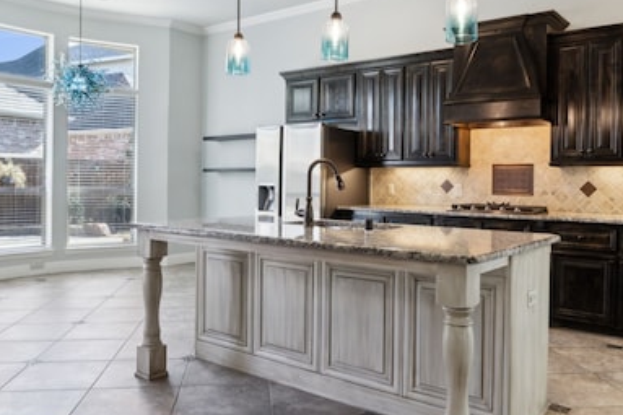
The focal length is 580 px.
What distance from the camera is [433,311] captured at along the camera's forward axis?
9.01 ft

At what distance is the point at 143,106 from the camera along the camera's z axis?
7.62 m

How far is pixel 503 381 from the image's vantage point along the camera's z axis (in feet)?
8.39

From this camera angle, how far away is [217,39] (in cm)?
798

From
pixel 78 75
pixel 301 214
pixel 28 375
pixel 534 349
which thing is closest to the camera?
pixel 534 349

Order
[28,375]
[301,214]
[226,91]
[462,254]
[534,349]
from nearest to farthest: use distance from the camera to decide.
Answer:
[462,254] → [534,349] → [28,375] → [301,214] → [226,91]

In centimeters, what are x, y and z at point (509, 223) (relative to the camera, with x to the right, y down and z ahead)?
(163, 13, 476)

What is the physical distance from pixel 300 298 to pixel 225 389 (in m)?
0.67

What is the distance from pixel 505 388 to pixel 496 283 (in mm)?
452

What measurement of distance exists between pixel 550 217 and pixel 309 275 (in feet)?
7.96

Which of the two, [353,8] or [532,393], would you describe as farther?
[353,8]

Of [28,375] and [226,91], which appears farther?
[226,91]

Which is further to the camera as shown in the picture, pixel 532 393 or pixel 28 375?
pixel 28 375

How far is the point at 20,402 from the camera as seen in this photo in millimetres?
3108

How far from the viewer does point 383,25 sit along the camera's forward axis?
6291 millimetres

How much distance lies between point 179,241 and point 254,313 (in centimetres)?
64

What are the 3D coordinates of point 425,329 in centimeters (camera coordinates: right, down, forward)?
(54, 58, 278)

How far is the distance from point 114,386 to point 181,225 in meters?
0.98

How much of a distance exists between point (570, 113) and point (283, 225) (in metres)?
2.87

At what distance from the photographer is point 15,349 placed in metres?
4.05

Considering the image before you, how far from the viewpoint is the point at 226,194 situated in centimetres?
786

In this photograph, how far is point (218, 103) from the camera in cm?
794

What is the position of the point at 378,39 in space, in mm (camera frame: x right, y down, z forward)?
(741, -1867, 6334)
